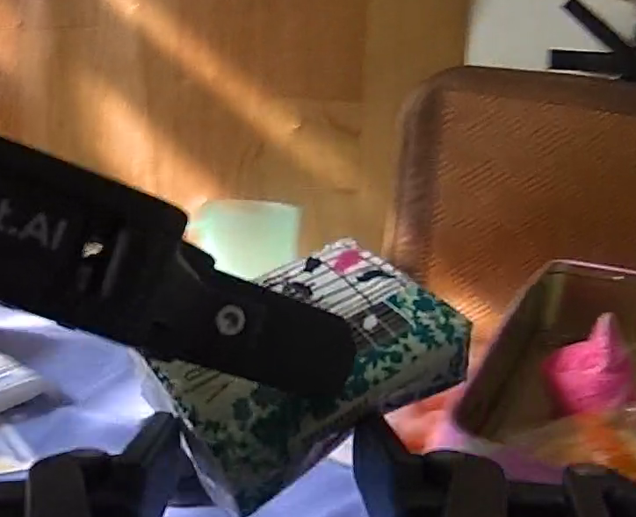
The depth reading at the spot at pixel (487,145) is 0.541 m.
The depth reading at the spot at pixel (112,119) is 0.616 m.
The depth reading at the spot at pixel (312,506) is 0.272 m.
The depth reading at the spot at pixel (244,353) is 0.112 m.
